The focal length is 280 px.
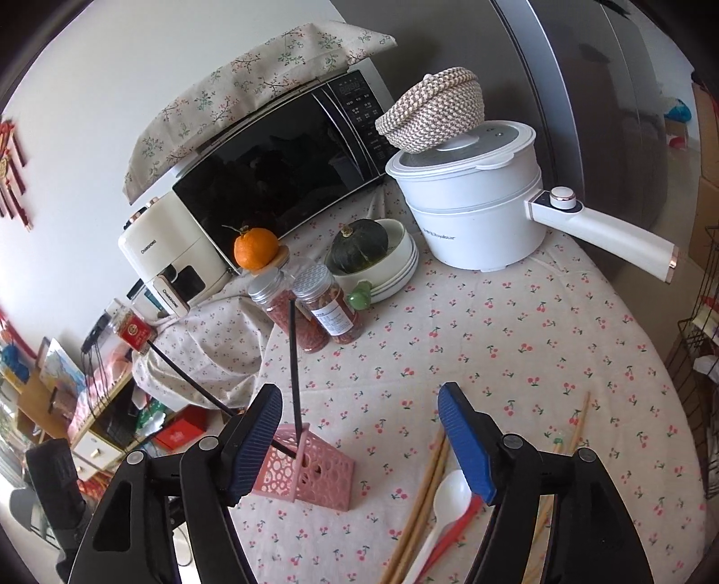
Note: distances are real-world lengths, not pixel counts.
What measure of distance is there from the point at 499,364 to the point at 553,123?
1.352 feet

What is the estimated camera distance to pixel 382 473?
268 millimetres

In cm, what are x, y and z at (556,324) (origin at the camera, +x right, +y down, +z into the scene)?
(23.9, 1.0, 28.1)

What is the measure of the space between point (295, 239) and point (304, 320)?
26.4cm

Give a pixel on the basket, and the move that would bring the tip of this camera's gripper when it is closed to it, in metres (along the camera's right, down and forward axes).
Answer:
[314,476], offset (-0.046, 0.114, 0.098)

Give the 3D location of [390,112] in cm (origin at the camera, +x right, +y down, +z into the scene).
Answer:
(3.8, -26.8, 29.2)

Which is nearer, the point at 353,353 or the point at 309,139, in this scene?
the point at 353,353

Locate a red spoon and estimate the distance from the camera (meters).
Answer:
(457, 527), 0.189 meters

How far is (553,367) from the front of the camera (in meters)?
0.251

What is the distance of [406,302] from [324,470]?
0.915 ft

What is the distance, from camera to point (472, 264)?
1.256ft

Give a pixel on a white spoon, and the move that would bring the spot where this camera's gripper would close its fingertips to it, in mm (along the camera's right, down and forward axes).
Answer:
[449, 489], offset (85, 134, 94)

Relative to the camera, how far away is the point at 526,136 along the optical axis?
254mm

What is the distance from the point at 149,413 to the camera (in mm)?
718

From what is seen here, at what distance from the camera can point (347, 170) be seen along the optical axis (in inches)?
20.42

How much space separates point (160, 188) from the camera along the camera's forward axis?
0.640m

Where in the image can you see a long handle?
[606, 229]

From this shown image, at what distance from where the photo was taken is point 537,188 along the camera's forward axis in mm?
289

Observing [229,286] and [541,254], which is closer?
[541,254]

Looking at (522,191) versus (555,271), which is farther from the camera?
(555,271)

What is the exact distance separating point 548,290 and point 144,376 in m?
0.962
